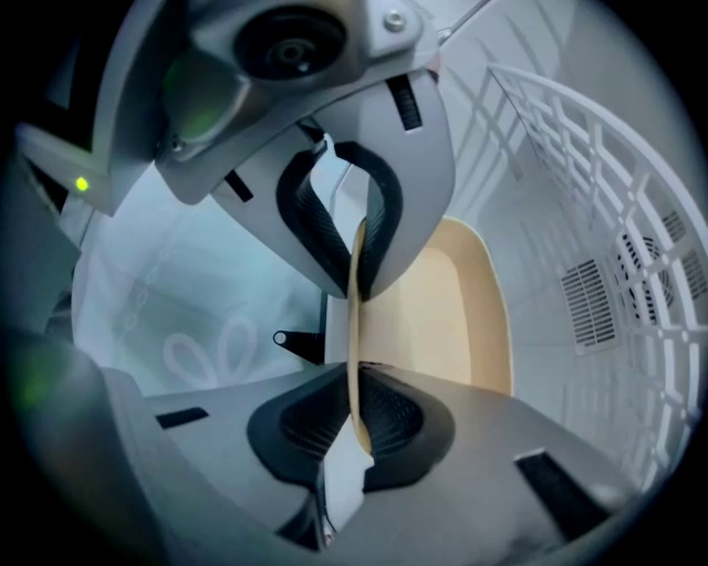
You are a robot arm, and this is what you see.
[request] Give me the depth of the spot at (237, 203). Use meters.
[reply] 0.067 meters
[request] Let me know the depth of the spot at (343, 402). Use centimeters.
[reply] 7.3 centimeters
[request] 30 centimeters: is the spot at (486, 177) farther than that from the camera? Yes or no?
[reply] no
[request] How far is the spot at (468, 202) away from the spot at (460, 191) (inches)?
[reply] 1.1 inches
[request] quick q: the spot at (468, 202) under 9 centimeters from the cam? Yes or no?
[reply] no
